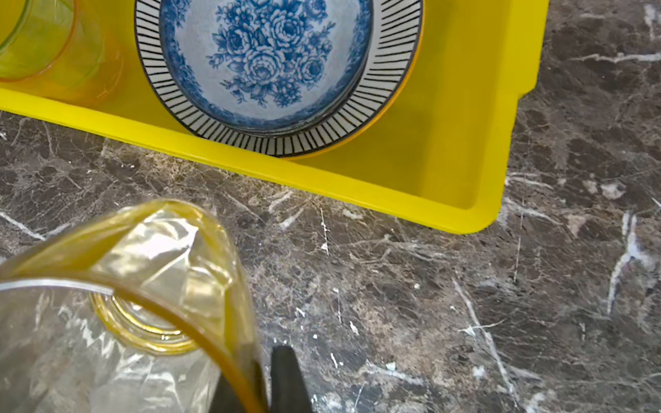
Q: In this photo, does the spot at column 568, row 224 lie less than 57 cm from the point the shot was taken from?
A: yes
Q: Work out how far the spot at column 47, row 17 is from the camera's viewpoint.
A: About 18.5 cm.
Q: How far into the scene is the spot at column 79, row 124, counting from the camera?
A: 20.7 cm.
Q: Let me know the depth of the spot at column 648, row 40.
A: Depth: 33.2 cm.
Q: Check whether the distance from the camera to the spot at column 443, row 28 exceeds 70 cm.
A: no
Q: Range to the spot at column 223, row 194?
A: Somewhere near 30.8 cm.
